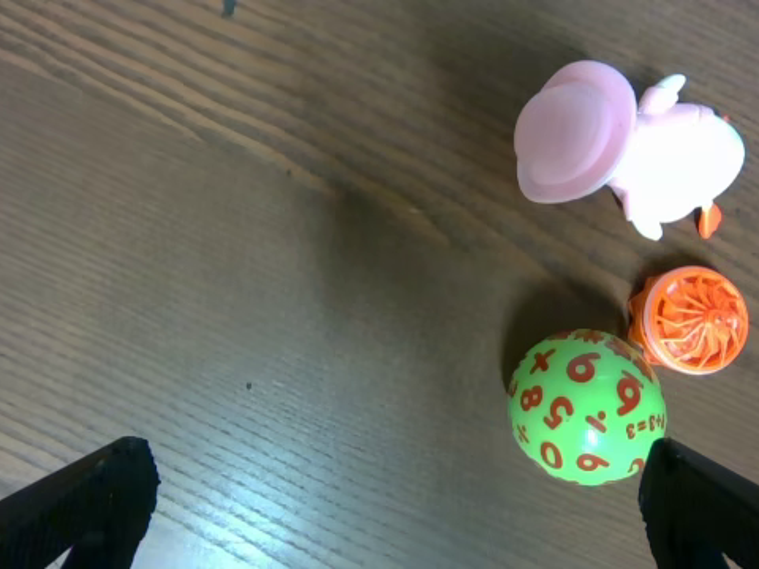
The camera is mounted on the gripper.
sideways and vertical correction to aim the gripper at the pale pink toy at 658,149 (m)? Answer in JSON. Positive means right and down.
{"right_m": 0.125, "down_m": -0.025}

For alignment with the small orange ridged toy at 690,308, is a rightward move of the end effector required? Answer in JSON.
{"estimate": true}

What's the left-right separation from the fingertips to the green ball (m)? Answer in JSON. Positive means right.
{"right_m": 0.077}

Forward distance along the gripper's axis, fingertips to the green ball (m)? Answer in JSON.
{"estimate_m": 0.086}

